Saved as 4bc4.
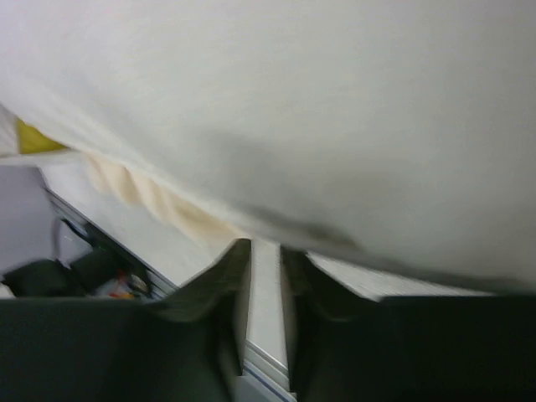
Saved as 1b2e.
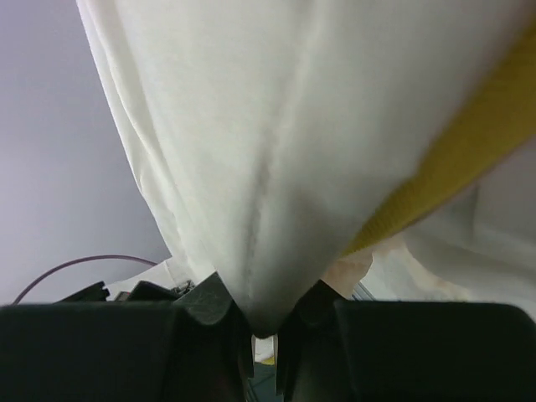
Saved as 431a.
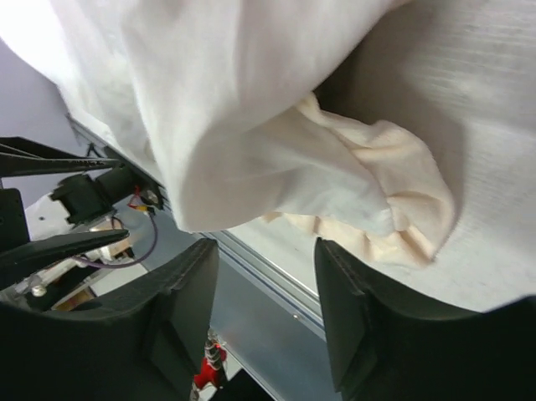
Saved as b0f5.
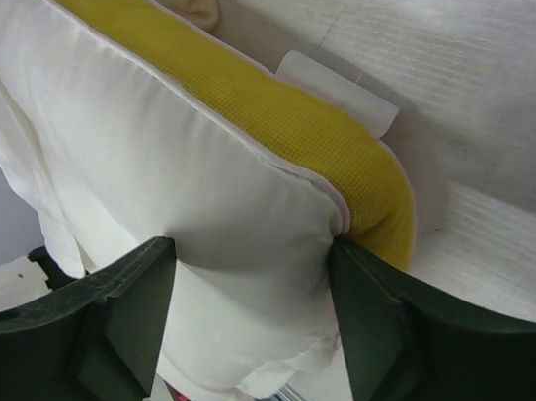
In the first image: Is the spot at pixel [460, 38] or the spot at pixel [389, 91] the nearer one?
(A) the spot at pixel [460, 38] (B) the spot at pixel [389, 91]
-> (A)
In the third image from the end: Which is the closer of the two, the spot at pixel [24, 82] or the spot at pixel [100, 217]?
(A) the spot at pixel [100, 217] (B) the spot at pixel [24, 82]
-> (B)
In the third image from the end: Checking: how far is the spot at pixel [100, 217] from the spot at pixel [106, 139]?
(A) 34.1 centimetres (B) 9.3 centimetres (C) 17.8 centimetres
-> (C)
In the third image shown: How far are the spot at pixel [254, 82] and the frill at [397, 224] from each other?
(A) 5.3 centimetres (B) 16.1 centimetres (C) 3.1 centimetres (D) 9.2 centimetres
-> (B)
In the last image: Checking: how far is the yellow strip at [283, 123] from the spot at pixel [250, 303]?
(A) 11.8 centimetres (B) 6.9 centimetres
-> (B)
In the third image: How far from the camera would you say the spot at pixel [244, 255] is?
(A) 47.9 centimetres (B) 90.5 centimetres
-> (A)
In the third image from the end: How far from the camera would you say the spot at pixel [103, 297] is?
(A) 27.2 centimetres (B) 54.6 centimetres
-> (B)
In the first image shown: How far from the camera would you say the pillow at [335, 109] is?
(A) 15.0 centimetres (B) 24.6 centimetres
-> (A)
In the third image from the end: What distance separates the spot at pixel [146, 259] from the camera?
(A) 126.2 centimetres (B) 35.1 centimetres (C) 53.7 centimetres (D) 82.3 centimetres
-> (D)
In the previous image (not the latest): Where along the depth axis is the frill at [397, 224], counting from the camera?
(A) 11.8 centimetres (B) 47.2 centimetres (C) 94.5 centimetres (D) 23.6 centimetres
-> (D)
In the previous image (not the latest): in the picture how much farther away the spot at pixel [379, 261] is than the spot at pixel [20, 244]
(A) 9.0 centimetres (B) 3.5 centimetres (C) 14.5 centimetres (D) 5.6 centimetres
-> (D)
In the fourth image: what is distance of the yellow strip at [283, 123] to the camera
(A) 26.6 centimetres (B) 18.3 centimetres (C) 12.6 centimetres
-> (C)
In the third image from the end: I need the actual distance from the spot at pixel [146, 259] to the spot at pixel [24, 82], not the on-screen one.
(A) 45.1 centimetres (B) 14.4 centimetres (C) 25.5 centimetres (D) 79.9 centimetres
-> (A)
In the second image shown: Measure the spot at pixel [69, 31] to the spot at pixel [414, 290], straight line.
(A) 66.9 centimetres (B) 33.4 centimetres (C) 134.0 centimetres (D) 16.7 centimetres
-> (A)
